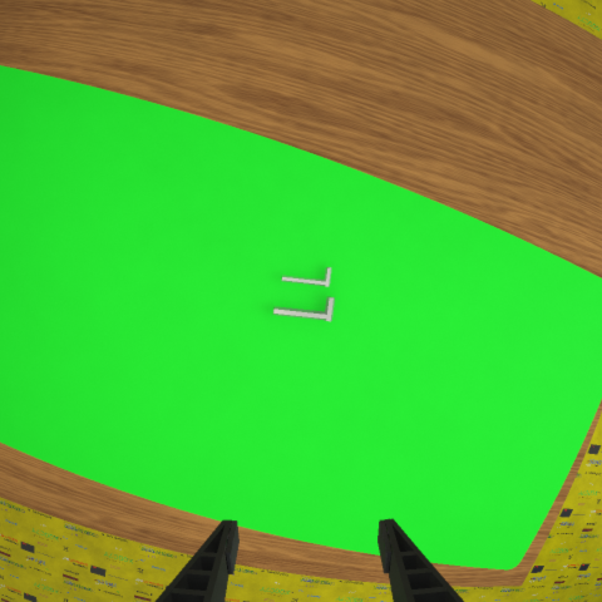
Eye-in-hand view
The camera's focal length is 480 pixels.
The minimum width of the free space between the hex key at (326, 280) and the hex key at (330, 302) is 0.8 centimetres.
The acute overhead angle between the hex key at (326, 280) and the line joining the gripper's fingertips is 7°.
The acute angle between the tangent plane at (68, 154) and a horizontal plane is 0°.
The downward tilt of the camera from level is 81°.
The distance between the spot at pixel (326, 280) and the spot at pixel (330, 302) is 1.7 centimetres.
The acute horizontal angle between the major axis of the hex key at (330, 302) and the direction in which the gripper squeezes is 7°.
